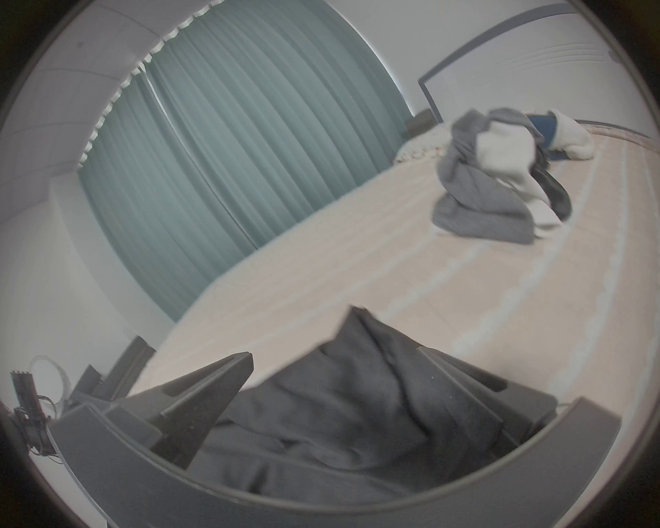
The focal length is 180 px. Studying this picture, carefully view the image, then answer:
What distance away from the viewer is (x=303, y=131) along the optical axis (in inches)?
44.61

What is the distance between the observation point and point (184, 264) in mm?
1503

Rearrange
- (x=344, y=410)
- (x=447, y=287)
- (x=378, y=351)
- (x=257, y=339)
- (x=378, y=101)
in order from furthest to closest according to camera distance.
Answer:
(x=378, y=101) → (x=257, y=339) → (x=447, y=287) → (x=378, y=351) → (x=344, y=410)

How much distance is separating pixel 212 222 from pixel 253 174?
553 millimetres

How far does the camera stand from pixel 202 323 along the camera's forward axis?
21.51 inches

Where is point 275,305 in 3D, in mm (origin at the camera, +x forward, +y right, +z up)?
(347, -108, -84)

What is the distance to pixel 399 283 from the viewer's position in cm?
21.0

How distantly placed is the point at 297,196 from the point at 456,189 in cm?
128.0

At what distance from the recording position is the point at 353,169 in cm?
128.7

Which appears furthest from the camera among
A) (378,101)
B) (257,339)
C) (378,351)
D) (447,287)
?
(378,101)

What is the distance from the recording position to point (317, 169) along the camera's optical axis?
126.7 centimetres

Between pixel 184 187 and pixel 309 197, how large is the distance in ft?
3.66

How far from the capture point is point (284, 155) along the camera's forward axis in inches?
47.28

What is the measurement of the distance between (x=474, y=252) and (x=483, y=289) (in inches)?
2.37

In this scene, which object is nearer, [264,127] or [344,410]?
[344,410]

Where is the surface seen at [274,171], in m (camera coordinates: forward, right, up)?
(1.243, -0.421, 0.714)

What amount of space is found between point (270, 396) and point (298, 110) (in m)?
1.57

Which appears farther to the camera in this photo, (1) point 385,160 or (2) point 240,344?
(1) point 385,160

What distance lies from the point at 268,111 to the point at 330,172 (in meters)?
0.68

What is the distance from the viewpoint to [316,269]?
15.12 inches

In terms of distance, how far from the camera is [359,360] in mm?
136

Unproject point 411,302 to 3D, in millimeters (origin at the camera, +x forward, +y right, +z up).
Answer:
(176, 87, -41)

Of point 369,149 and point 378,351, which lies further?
point 369,149
